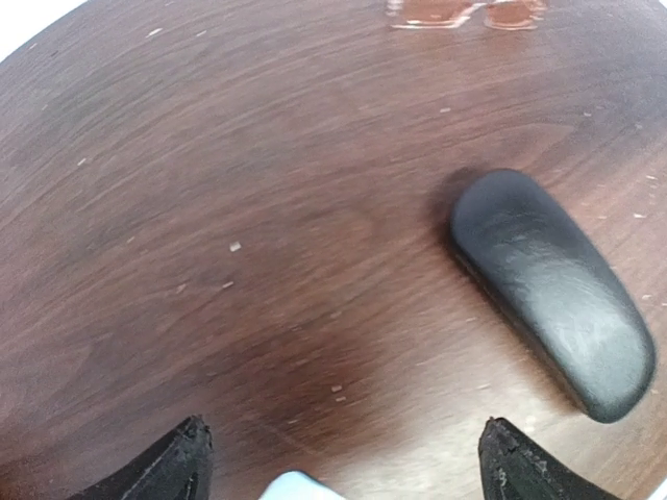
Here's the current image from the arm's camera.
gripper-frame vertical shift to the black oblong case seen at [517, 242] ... 29 mm up
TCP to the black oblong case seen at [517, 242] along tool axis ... 86 mm
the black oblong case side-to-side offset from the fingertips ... 84 mm right
